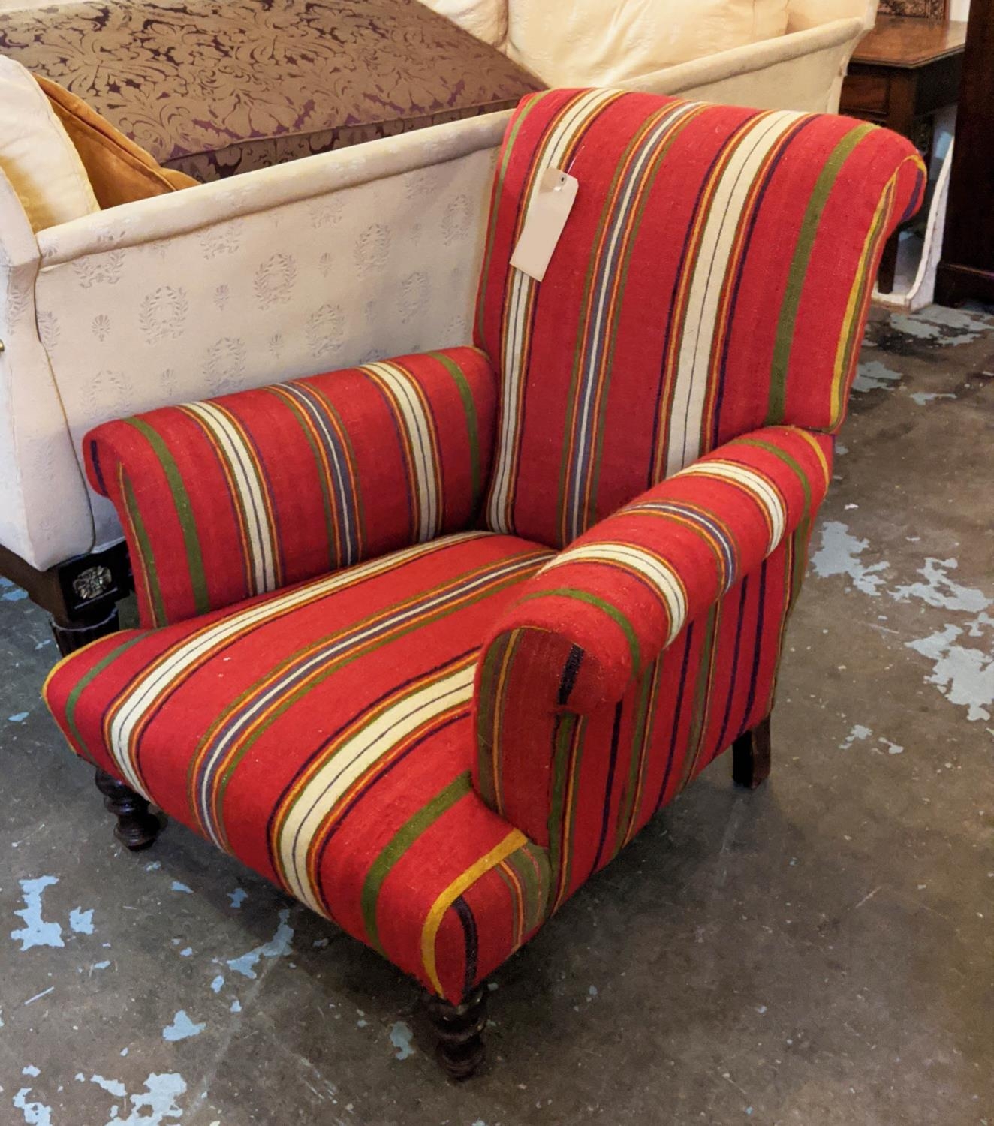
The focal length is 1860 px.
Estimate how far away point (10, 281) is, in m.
2.146
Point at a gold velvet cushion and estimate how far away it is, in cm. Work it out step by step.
Position in the image: (110, 153)
Opposite edges: (36, 78), (160, 195)
Size in pixels = sqrt((160 - 36)^2 + (195 - 78)^2) = 170 px
Actual size ≈ 21.5 cm
Distance from the camera = focal length * actual size / size in pixels = 1860 * 21.5 / 170 = 235.2 cm
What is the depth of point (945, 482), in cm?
321.4
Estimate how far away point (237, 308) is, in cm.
239.6
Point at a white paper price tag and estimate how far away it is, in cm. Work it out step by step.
Position in the image: (545, 222)
Opposite edges: (527, 274), (563, 173)
Size in pixels = sqrt((563 - 527)^2 + (274 - 173)^2) = 107 px
Actual size ≈ 13.4 cm
Distance from the camera = focal length * actual size / size in pixels = 1860 * 13.4 / 107 = 232.9 cm
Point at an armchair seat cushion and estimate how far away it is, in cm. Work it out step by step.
Position in the image: (335, 748)
Opposite edges: (119, 633), (545, 883)
Size in pixels = sqrt((545 - 119)^2 + (883 - 633)^2) = 494 px
Actual size ≈ 54.1 cm
Distance from the camera = focal length * actual size / size in pixels = 1860 * 54.1 / 494 = 203.7 cm
